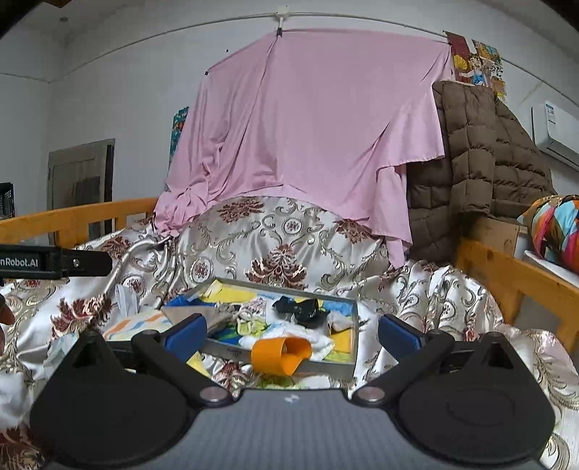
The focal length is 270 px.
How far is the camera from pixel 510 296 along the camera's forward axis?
41.5cm

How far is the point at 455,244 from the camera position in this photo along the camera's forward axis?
27.12 inches

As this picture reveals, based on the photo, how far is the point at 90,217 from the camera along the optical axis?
0.629m

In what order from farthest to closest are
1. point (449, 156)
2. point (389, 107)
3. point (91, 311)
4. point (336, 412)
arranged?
point (389, 107)
point (449, 156)
point (91, 311)
point (336, 412)

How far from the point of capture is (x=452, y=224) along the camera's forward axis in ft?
2.244

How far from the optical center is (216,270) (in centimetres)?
67.5

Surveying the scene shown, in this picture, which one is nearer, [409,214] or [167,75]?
[409,214]

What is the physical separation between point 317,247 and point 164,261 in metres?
0.413

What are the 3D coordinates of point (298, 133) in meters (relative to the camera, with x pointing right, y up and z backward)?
(0.025, 0.519, -1.098)

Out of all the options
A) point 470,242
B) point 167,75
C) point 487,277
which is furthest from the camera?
point 167,75

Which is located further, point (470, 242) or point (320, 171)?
point (320, 171)

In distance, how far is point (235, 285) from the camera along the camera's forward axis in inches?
25.14

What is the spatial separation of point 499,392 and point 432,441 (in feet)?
0.081

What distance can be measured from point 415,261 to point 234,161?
2.860 feet

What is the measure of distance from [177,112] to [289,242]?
107.6 centimetres

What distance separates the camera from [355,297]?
2.116ft

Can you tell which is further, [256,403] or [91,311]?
[91,311]

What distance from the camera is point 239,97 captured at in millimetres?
1127

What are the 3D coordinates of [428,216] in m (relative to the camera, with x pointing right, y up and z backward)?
(0.418, 0.109, -0.749)

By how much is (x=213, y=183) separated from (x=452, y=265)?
0.994 m

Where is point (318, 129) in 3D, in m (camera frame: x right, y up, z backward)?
(0.112, 0.534, -1.090)

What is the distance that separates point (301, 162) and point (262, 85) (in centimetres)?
45.0

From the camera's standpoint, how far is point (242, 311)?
52.7cm
